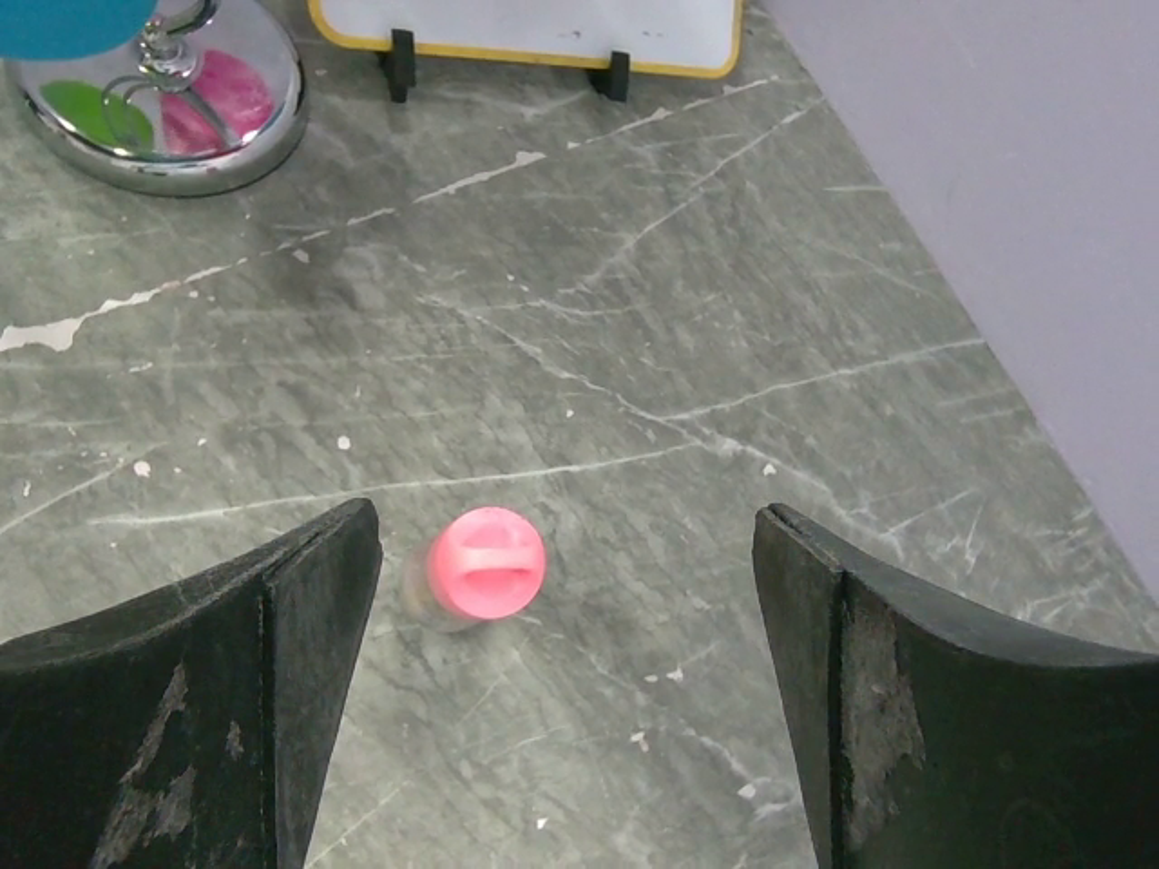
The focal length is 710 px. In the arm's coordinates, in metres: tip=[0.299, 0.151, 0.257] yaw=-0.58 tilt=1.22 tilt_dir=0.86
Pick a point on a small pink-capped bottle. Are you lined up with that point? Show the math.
Small pink-capped bottle: pixel (480, 571)
Spot straight below the gripper: (472, 570)
Offset right in the image: about 0.004 m
Offset up in the image: about 0.000 m
Image right, in the arm's axes = (cos(yaw), sin(yaw)) = (cos(-0.58), sin(-0.58)) = (0.836, -0.548)
Image up, in the arm's axes = (-sin(yaw), cos(yaw)) = (0.548, 0.836)
Move = offset right * image right + offset up * image up = 0.004 * (0.836, -0.548) + 0.000 * (0.548, 0.836) = (0.003, -0.002) m
New position = tip + move = (0.299, 0.151) + (0.003, -0.002) = (0.302, 0.149) m
Length of the move = sqrt(0.003^2 + (-0.002)^2) = 0.004 m
Lined up (within 0.02 m)? 0.004 < 0.02, so yes
